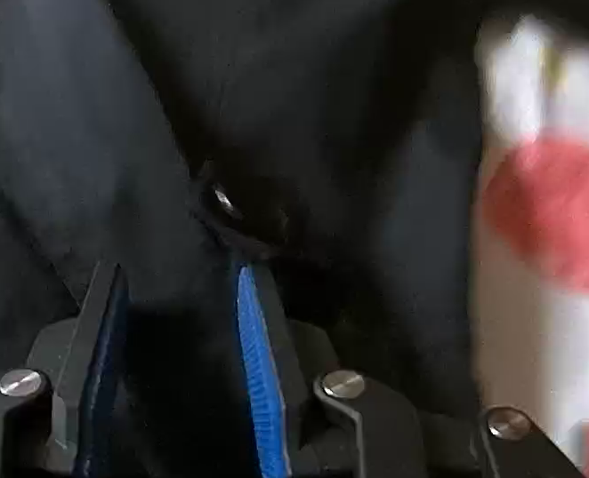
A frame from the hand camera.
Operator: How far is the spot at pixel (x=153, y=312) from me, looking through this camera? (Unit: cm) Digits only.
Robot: 13.1
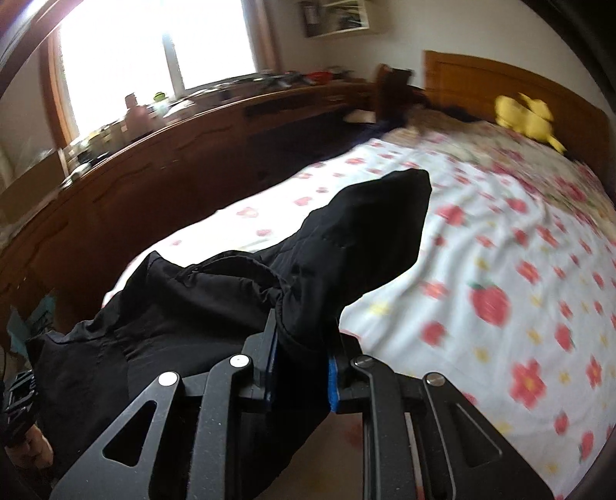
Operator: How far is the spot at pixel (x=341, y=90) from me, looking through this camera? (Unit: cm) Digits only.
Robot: 122.7
